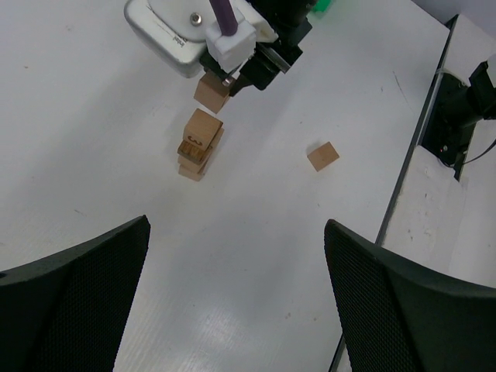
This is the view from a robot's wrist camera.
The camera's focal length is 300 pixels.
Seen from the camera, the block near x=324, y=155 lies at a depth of 45 centimeters.
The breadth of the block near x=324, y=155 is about 4 centimeters.
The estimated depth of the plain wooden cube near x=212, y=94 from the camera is 30 centimeters.
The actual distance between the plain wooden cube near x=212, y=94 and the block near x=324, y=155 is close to 22 centimeters.
